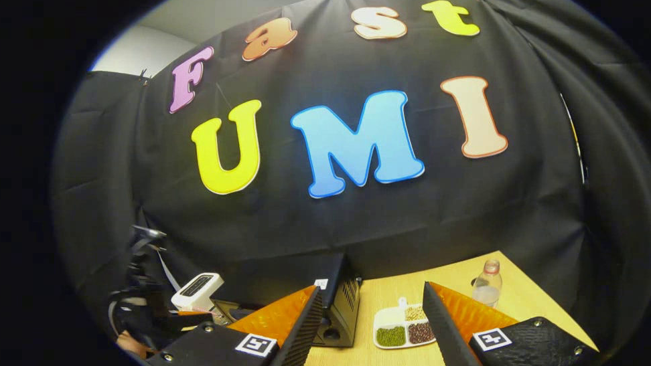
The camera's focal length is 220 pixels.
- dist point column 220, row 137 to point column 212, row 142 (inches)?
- 1.4 inches.
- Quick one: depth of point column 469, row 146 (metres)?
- 0.522 metres.
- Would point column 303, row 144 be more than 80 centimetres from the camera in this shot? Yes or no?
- No.
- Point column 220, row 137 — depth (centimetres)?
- 67.7 centimetres.
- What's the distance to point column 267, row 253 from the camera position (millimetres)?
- 715 millimetres.
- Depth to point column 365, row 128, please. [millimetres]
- 587 millimetres.
